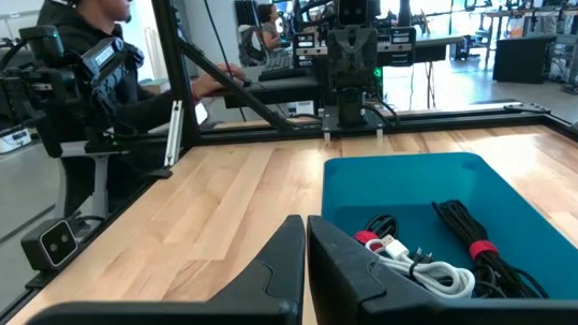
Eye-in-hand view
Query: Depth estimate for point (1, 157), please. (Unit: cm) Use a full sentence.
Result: Point (1, 157) appears at a camera distance of 365.8 cm.
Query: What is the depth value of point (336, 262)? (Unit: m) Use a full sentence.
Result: The z-distance from the camera to point (336, 262) is 0.075 m.
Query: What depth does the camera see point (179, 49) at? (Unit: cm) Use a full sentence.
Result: Point (179, 49) lies at roughly 72.9 cm from the camera.
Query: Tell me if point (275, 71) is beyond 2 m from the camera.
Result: No
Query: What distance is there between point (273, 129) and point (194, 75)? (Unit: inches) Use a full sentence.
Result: Point (273, 129) and point (194, 75) are 9.1 in apart.
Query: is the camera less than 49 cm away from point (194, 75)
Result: No
